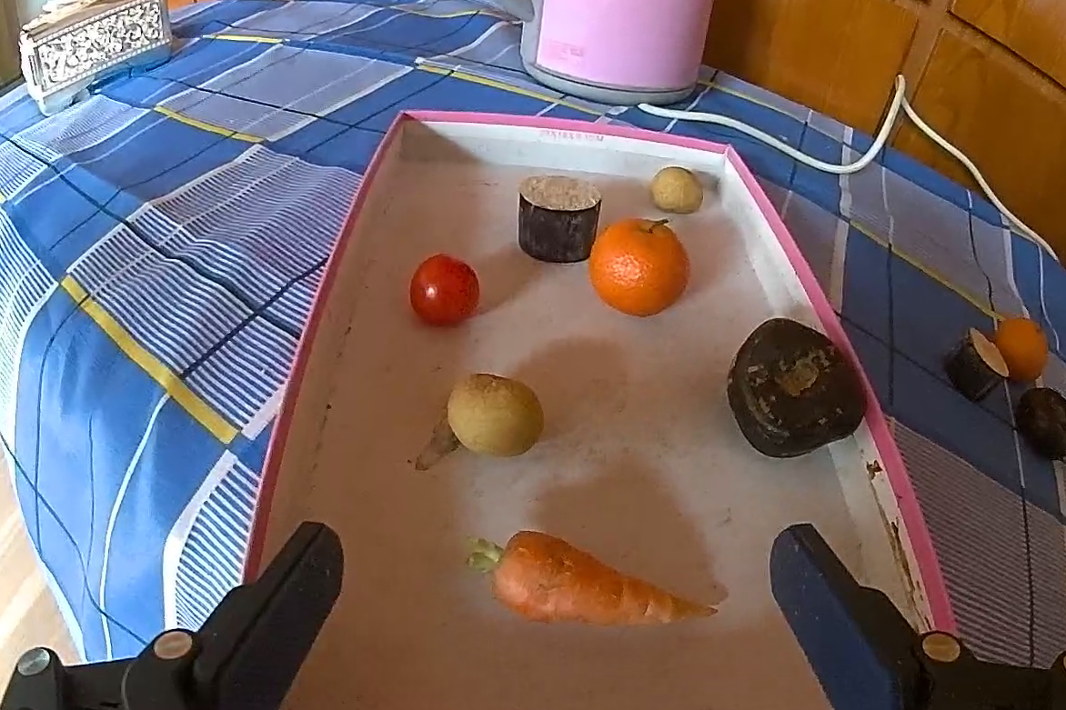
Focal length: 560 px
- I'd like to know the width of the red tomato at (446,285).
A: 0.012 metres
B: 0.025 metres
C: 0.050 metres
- B
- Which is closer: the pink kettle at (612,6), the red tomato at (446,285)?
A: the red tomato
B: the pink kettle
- A
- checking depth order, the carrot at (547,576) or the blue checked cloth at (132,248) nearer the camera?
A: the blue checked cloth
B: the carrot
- B
